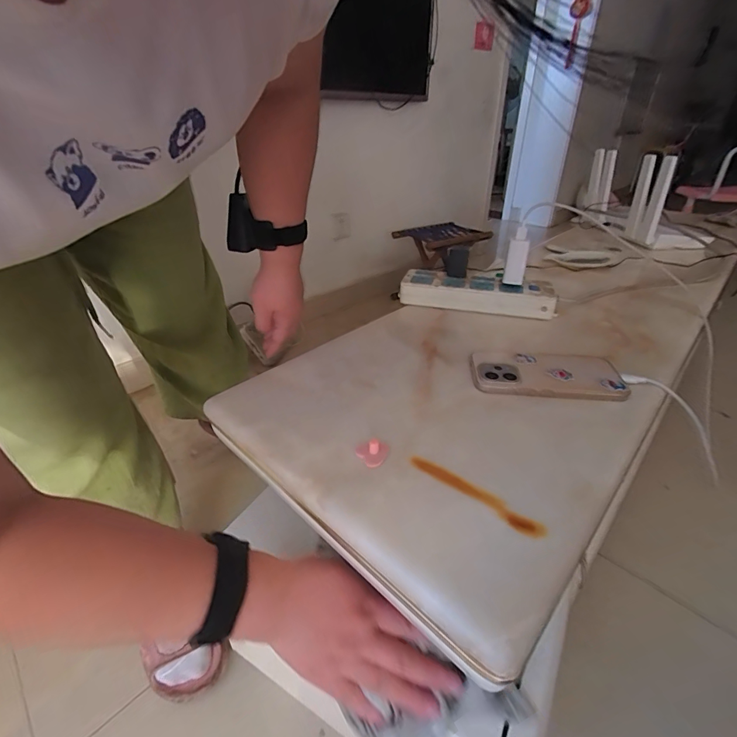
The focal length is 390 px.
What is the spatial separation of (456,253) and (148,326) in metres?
0.501

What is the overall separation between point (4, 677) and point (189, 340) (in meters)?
0.570

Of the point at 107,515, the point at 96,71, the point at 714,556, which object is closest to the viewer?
the point at 96,71

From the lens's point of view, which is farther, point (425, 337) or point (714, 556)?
point (714, 556)

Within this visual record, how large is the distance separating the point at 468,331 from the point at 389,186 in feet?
5.005

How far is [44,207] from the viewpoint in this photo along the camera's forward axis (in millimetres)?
195

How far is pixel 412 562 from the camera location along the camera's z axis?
0.263m

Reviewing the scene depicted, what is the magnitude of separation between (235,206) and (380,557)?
0.424 meters

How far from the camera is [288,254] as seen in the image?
488mm

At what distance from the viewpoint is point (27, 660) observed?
604mm

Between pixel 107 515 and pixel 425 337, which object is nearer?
pixel 107 515

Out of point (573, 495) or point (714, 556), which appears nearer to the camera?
point (573, 495)

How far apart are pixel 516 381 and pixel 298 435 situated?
0.776ft

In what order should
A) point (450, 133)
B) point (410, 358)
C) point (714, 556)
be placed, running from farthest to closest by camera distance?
point (450, 133) → point (714, 556) → point (410, 358)

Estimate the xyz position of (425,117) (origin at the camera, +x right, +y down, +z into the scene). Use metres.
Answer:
(0.258, -1.136, 1.776)

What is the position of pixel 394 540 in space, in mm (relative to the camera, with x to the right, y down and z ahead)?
(18, 121, 275)

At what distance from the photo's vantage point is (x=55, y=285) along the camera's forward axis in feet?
1.289

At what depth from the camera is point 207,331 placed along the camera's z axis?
667 millimetres

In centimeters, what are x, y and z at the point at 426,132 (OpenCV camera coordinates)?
(26.7, -108.2, 180.1)

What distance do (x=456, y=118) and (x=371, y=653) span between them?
2146 mm

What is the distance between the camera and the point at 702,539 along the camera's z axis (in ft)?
2.607

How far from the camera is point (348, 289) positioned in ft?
6.365

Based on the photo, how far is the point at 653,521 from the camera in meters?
0.862
